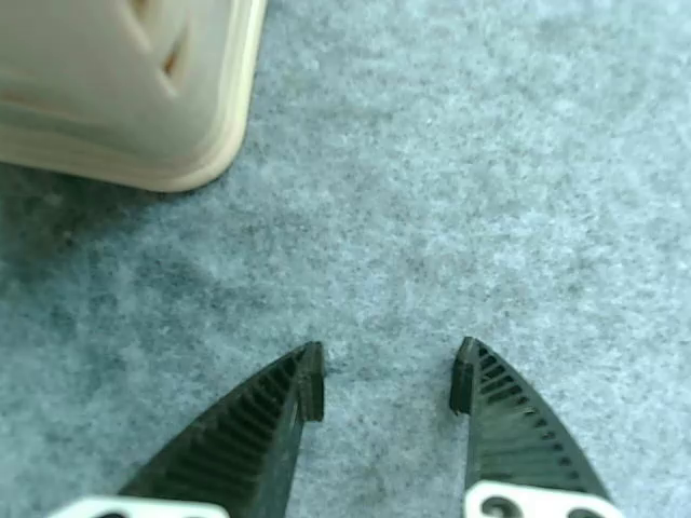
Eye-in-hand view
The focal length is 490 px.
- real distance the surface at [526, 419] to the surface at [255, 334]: 0.075 m.
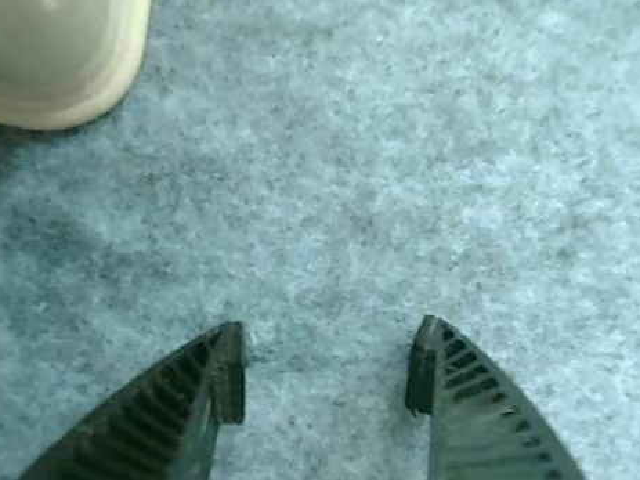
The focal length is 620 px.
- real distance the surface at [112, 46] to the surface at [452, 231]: 0.084 m.
